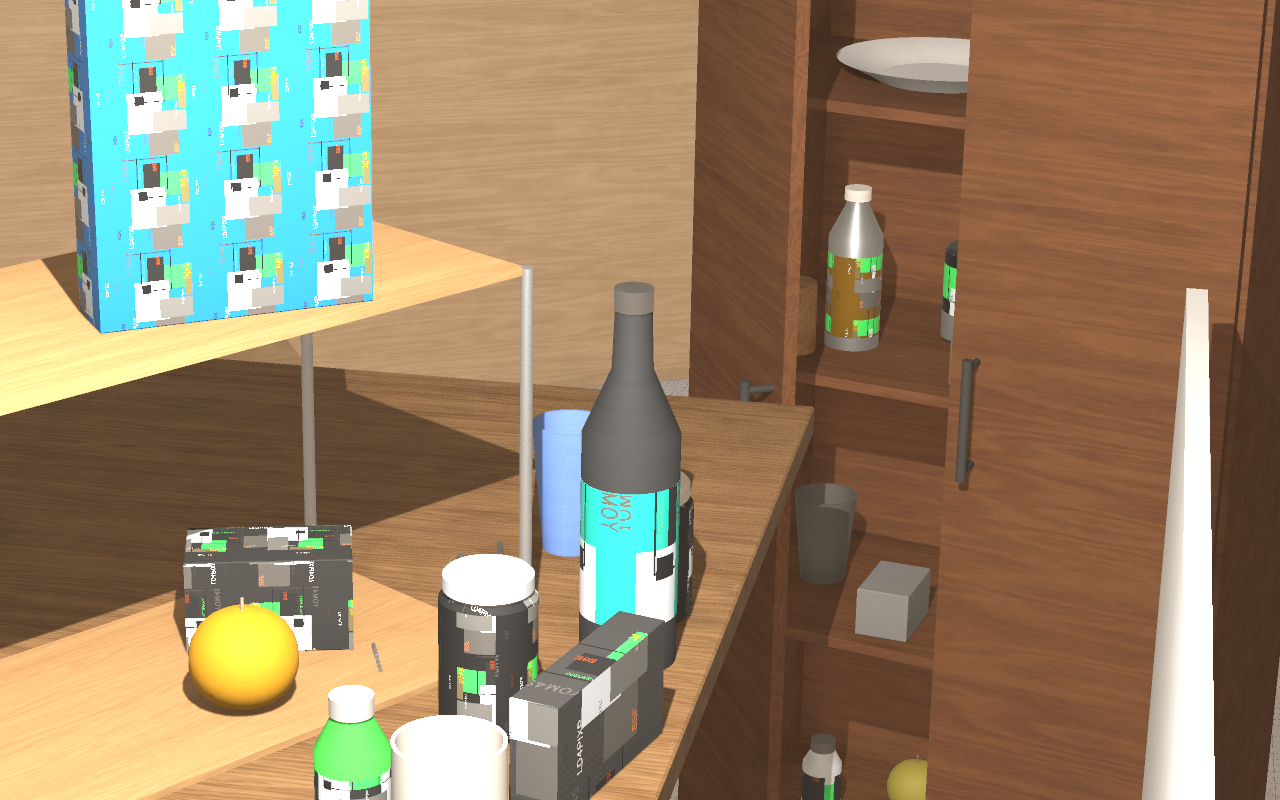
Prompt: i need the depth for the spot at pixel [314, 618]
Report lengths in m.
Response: About 2.13 m.

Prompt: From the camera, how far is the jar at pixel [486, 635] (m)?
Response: About 1.97 m.

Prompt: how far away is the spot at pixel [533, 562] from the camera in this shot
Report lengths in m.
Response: About 2.33 m.

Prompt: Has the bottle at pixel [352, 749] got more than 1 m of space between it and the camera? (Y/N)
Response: Y.

